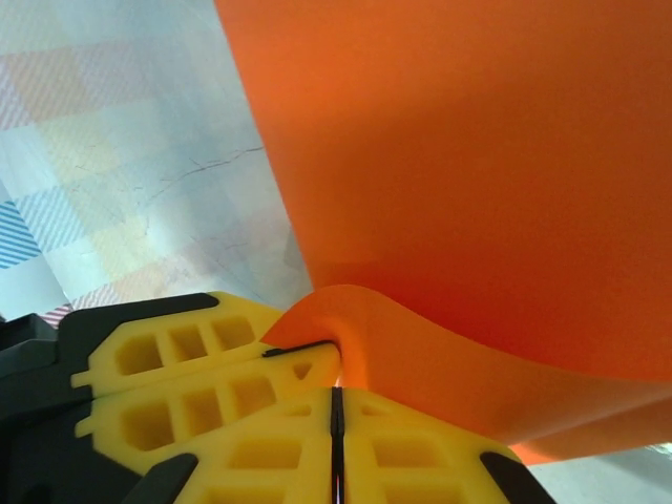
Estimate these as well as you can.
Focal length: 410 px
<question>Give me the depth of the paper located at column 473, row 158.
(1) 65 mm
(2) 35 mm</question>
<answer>(1)</answer>
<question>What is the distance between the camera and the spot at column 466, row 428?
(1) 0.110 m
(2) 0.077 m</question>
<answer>(2)</answer>
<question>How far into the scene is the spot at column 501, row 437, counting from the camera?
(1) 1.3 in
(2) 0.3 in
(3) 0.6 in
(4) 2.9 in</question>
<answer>(4)</answer>
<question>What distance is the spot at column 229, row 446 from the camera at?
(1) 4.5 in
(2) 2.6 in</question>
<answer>(2)</answer>
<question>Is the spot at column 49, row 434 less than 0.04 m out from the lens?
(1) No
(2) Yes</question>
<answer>(1)</answer>
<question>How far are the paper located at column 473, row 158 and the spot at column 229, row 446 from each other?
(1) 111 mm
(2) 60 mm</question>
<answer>(2)</answer>
